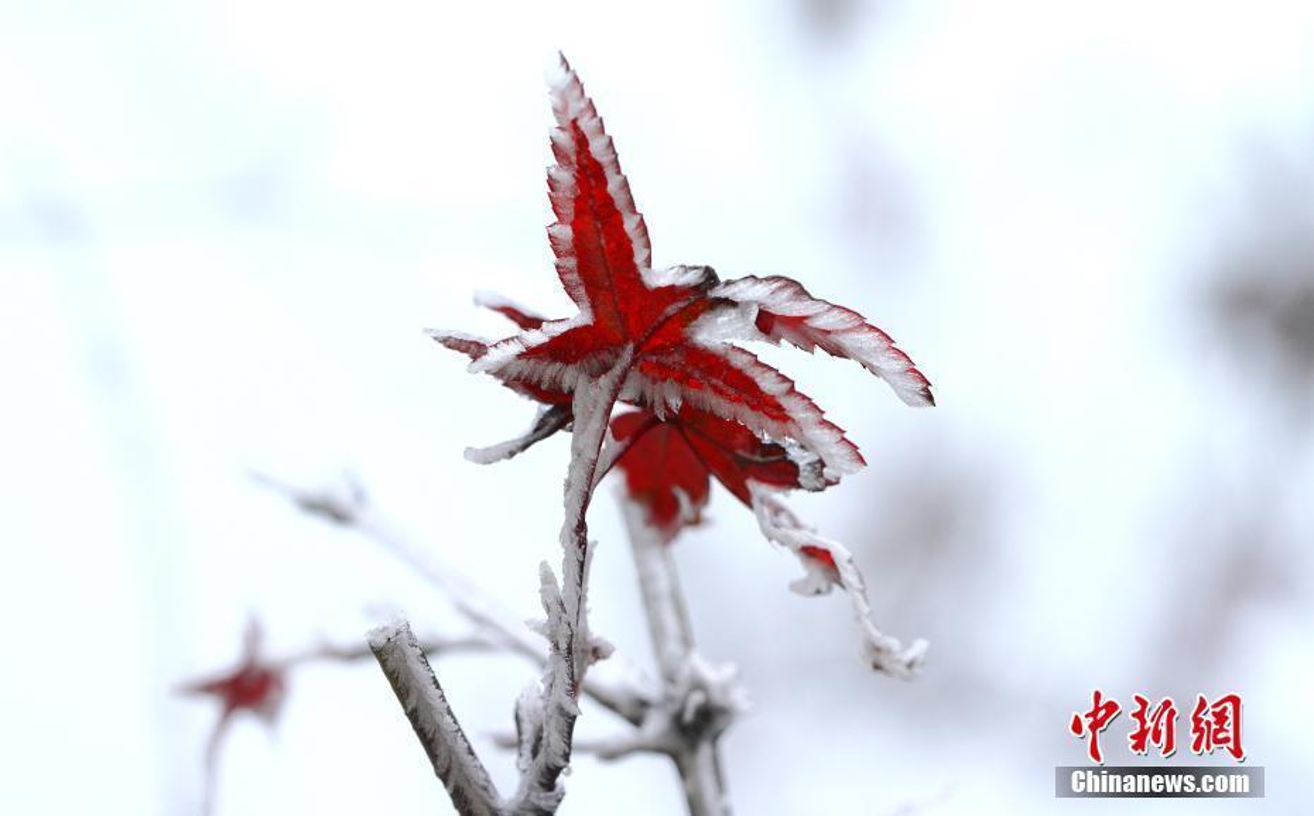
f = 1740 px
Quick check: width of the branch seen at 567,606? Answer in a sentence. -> The true width of the branch seen at 567,606 is 0.4 centimetres.
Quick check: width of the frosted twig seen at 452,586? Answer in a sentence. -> The true width of the frosted twig seen at 452,586 is 0.3 centimetres.
